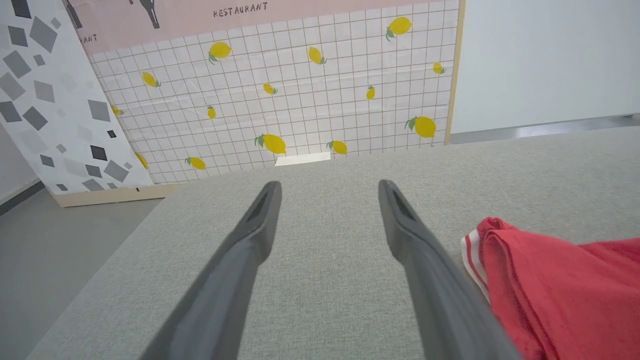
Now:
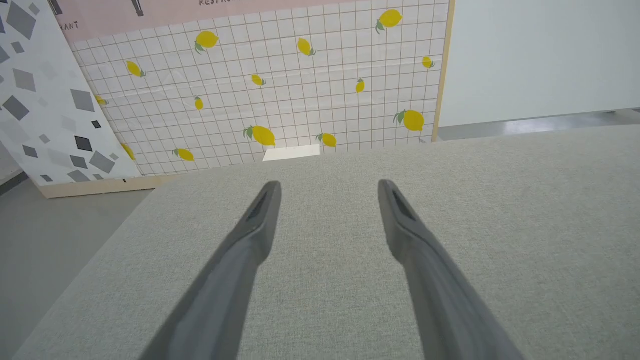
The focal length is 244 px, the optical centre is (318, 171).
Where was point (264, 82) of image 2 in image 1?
[275, 90]
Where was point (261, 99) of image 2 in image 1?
[272, 108]
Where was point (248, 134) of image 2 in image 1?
[259, 142]
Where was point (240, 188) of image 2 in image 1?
[255, 192]
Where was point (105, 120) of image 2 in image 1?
[120, 130]
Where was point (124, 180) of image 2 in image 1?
[137, 188]
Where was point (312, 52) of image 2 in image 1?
[322, 60]
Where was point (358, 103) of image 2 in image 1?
[368, 110]
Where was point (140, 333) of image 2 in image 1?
[154, 337]
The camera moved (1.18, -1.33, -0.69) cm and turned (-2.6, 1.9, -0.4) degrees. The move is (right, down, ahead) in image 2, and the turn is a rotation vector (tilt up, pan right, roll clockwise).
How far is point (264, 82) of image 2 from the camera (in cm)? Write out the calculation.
Same point in image 1: (275, 90)
Lens distortion: small
Corrected for the turn = (275, 90) rotated by (2.6, -1.9, 0.4) degrees = (266, 77)
Parallax in y = 77 - 82 = -5 px, too small to triangulate
Estimated depth ≈ 87.0 cm
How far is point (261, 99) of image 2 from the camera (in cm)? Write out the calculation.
Same point in image 1: (272, 108)
Lens distortion: small
Corrected for the turn = (272, 108) rotated by (2.6, -1.9, 0.4) degrees = (263, 95)
Parallax in y = 95 - 99 = -4 px, too small to triangulate
Estimated depth ≈ 90.4 cm
